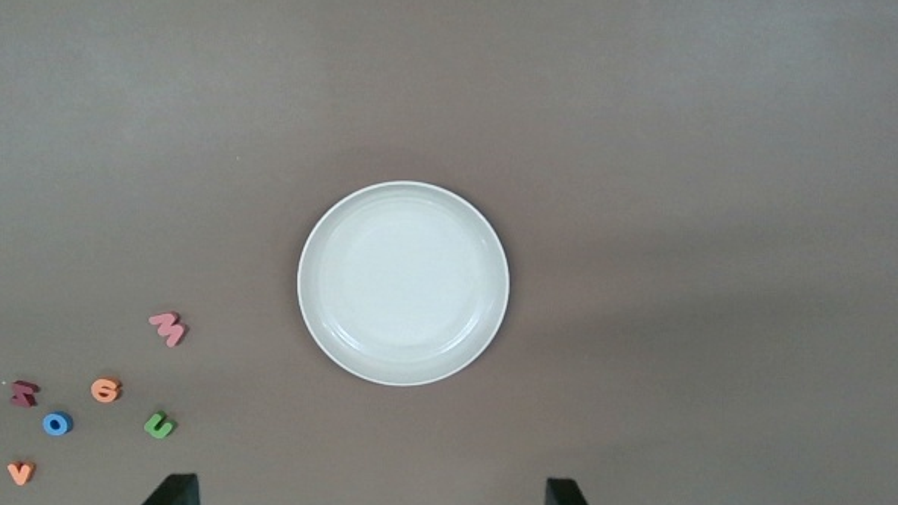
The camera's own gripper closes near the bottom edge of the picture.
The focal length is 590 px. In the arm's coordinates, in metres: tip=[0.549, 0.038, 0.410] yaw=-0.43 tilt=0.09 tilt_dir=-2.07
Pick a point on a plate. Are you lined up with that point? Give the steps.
Plate: pixel (404, 279)
Spot straight below the gripper: (403, 252)
Offset right in the image ≈ 0.000 m
Offset up in the image ≈ -0.027 m
Image right, in the arm's axes = (cos(yaw), sin(yaw)) = (cos(-0.43), sin(-0.43)) = (0.909, -0.417)
Image up, in the arm's axes = (-sin(yaw), cos(yaw)) = (0.417, 0.909)
Move = offset right · image right + offset up · image up = 0.000 · (0.909, -0.417) + (-0.027) · (0.417, 0.909) = (-0.011, -0.025) m
Goal = tip + move = (0.549, 0.038) + (-0.011, -0.025) = (0.538, 0.013) m
Length of the move = √((-0.011)² + (-0.025)²) = 0.027 m
Lined up (within 0.02 m)? 0.027 ≥ 0.02, so no
